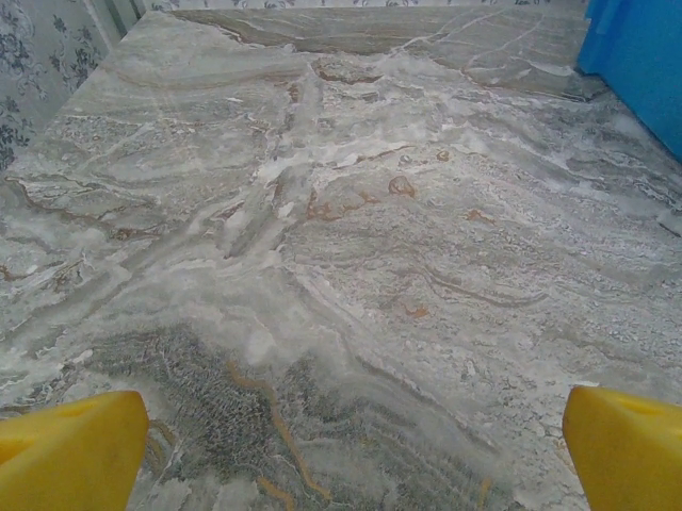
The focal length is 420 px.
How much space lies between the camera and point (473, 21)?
0.330 meters

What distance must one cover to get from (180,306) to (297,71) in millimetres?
196

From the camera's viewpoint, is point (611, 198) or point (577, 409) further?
point (611, 198)

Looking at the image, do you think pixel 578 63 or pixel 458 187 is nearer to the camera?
pixel 458 187

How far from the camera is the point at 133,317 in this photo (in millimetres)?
180

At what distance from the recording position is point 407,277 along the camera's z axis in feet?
0.606

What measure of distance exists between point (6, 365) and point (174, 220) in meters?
0.092

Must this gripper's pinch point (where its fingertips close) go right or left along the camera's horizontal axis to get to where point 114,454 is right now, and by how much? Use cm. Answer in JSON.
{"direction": "left", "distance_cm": 4.8}

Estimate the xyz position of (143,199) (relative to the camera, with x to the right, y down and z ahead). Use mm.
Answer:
(-110, -31, 225)

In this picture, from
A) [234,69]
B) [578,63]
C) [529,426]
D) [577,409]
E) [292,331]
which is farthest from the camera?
[234,69]

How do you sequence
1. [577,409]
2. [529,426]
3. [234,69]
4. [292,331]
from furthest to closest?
[234,69] → [292,331] → [529,426] → [577,409]

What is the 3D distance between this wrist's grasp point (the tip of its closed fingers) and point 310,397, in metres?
0.066

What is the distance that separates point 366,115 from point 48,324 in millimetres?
201

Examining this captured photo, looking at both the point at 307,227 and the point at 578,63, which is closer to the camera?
the point at 307,227

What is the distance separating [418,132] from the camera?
24.7cm

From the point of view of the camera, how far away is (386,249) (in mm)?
195

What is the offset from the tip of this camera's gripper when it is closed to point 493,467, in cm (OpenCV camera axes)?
(4.7, 3.5, 4.4)

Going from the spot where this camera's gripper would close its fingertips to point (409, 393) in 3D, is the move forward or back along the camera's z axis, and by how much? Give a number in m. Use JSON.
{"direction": "forward", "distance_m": 0.061}

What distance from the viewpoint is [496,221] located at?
20.1 centimetres

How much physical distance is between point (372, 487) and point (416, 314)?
0.067 metres

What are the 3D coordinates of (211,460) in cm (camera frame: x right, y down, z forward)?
(-4.6, 7.0, 14.3)

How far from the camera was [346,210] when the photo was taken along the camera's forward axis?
21.1cm

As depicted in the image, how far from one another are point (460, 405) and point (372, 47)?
0.268m

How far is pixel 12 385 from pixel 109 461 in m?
0.119

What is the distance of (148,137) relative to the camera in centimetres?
25.9

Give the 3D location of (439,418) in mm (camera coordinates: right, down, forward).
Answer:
(33, 58, 147)

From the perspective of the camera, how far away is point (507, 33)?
316mm
